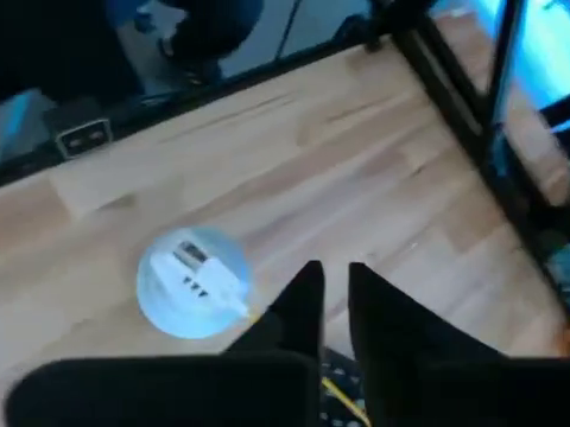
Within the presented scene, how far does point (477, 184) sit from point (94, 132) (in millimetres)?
498

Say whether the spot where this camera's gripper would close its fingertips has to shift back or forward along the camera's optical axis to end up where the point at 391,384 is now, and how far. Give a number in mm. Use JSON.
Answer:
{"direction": "back", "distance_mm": 38}

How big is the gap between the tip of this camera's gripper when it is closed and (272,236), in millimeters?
323

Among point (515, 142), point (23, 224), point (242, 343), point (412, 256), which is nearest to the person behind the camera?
point (242, 343)

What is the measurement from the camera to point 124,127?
0.39 metres

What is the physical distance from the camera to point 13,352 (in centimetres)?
33.0

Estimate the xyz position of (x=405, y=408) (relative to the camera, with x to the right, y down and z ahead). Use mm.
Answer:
(21, 33, 64)

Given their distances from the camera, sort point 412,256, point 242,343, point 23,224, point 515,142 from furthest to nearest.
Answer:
point 515,142 > point 412,256 > point 23,224 > point 242,343

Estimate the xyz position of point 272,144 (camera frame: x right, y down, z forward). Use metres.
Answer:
(-0.014, -0.083, 0.460)

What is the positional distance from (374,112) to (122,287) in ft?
1.25

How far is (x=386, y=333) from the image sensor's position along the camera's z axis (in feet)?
0.23

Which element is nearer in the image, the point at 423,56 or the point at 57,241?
the point at 57,241

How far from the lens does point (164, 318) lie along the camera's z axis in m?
0.37

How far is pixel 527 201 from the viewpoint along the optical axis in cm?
55.5

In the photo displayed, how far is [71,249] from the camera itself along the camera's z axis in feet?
1.19

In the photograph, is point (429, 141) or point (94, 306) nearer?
point (94, 306)

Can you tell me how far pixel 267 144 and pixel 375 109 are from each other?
6.76 inches

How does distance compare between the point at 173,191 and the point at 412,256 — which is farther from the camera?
the point at 412,256

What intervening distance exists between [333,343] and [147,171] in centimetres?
27.1

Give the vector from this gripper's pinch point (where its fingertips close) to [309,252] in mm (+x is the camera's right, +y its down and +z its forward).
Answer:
(11, 26, 331)

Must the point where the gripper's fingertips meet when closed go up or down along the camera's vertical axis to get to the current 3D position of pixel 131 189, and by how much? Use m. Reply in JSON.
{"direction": "up", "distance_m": 0.043}

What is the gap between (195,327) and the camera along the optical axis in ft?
1.23

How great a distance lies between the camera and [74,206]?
0.37m

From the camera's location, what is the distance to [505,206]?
0.54 meters

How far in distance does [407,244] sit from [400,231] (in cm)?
1.9

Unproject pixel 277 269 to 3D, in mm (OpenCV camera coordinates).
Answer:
(-8, 62, 421)

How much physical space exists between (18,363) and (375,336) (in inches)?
14.22
